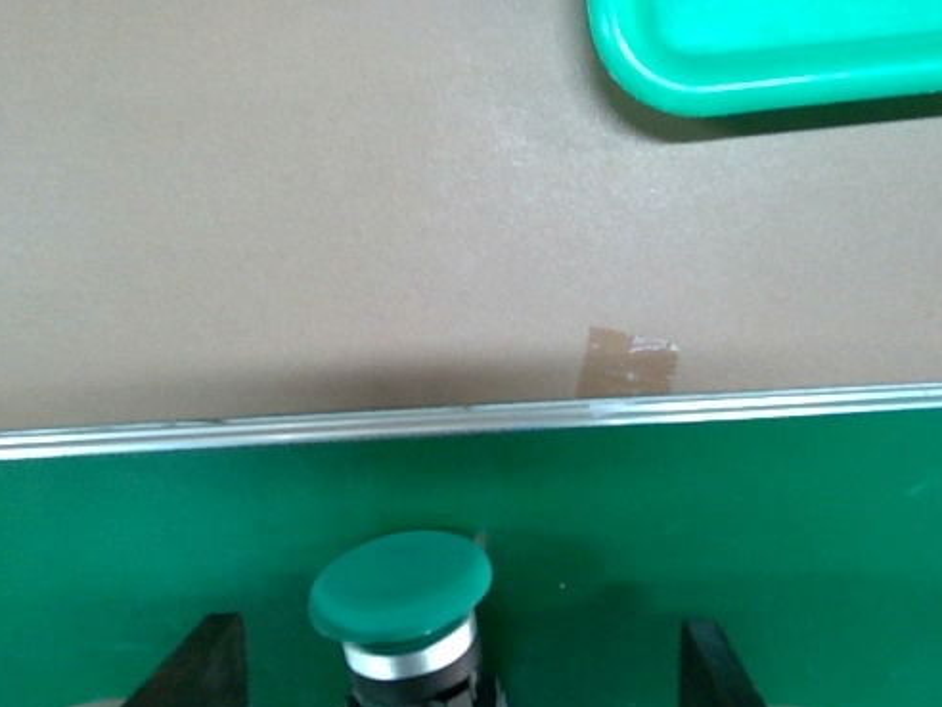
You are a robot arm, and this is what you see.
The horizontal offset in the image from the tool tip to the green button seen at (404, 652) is 13 mm left.
